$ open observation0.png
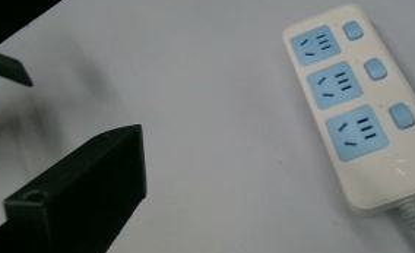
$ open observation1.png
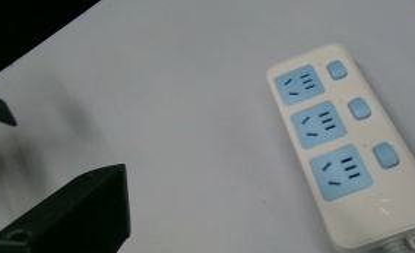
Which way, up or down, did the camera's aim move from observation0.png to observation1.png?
up
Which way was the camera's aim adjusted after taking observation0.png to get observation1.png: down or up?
up
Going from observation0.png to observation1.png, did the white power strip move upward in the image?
no
